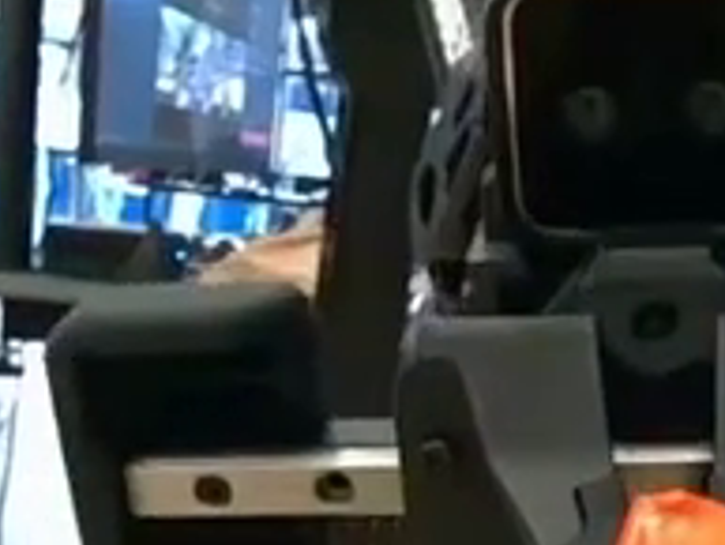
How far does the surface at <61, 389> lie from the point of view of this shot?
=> 0.192 m
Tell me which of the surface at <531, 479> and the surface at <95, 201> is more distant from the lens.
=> The surface at <95, 201>
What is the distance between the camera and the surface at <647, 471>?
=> 0.175 m
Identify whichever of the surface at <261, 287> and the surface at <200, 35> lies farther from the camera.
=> The surface at <200, 35>
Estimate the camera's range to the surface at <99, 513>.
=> 0.195 m
